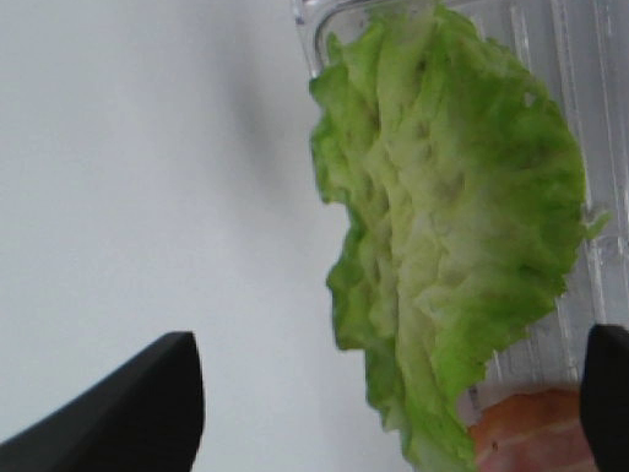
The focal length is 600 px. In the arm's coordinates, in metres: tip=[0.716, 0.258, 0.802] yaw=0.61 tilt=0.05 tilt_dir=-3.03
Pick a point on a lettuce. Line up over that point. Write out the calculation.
Lettuce: at (449, 239)
Going straight down, the gripper lands at: (389, 371)
Error right in the image ≈ 0.015 m
Error up in the image ≈ 0.008 m
Image right, in the arm's axes = (cos(yaw), sin(yaw)) = (cos(0.61), sin(0.61)) = (0.820, 0.573)
Image up, in the arm's axes = (-sin(yaw), cos(yaw)) = (-0.573, 0.820)
Move = error right * image right + error up * image up = 0.015 * (0.820, 0.573) + 0.008 * (-0.573, 0.820) = (0.008, 0.015) m
Goal = tip + move = (0.716, 0.258) + (0.008, 0.015) = (0.724, 0.273) m
Distance to move = sqrt(0.008^2 + 0.015^2) = 0.017 m
Lined up already (within 0.02 m)? 0.017 < 0.02, so yes
